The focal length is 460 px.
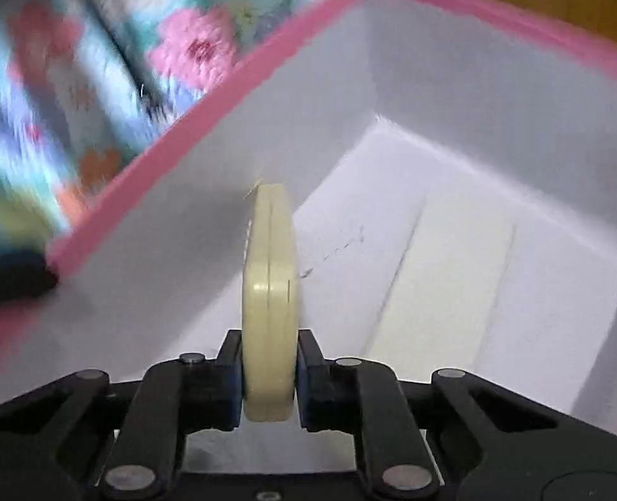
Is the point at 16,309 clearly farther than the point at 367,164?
No

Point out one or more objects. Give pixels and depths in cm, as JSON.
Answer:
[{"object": "box", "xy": [524, 22], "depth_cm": 17.5}]

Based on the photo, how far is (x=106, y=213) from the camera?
17.2 centimetres

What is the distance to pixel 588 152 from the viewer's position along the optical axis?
0.21 meters

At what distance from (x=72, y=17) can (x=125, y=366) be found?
23.86 inches

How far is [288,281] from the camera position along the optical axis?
0.12 meters

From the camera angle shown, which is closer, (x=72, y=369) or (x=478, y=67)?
(x=72, y=369)

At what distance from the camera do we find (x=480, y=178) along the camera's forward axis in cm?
26.8

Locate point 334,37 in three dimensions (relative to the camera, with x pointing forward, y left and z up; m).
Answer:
(0.229, -0.015, 0.111)

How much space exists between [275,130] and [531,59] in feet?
0.43

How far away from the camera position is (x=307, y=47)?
217 mm

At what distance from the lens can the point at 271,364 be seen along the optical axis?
124mm

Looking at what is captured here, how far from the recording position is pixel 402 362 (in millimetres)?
213

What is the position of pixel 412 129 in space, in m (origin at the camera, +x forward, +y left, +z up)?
(0.291, -0.067, 0.077)

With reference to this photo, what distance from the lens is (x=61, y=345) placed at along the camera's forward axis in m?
0.18

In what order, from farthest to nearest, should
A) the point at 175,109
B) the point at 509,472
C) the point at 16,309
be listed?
1. the point at 175,109
2. the point at 16,309
3. the point at 509,472

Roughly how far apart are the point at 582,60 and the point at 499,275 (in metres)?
0.12

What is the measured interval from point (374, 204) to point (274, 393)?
0.551ft
